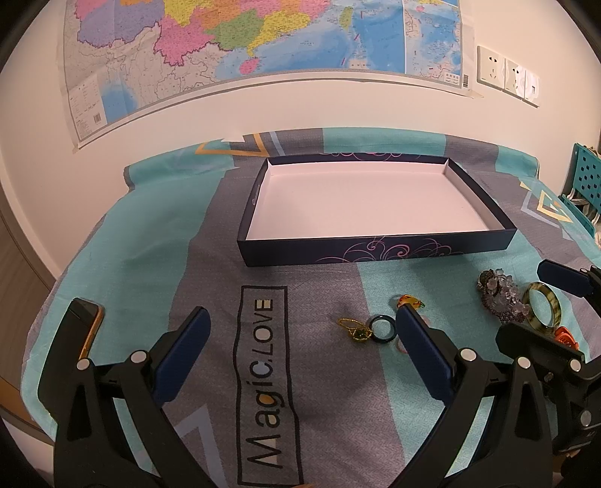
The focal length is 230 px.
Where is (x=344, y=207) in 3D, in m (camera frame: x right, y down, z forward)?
(0.049, -0.040, 0.264)

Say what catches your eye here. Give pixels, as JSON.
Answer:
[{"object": "phone", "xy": [90, 327]}]

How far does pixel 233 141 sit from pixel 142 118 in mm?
221

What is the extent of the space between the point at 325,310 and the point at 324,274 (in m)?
0.04

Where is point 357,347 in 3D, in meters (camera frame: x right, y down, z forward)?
(0.038, 0.074, 0.146)

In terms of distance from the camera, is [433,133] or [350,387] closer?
[350,387]

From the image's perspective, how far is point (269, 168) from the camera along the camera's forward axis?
32.8cm

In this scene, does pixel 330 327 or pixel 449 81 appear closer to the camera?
pixel 330 327

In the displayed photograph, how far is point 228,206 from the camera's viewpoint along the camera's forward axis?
28.4cm

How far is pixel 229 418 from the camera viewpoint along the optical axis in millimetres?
110

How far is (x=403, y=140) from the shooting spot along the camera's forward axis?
376mm

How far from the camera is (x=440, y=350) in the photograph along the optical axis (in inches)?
2.68

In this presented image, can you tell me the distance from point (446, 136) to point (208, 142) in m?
0.47

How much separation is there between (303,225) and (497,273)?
7.99 inches

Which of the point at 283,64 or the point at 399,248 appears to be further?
the point at 283,64

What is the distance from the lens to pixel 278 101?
0.35 m

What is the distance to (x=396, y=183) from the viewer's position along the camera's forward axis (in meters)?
0.30

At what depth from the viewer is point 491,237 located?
180 mm
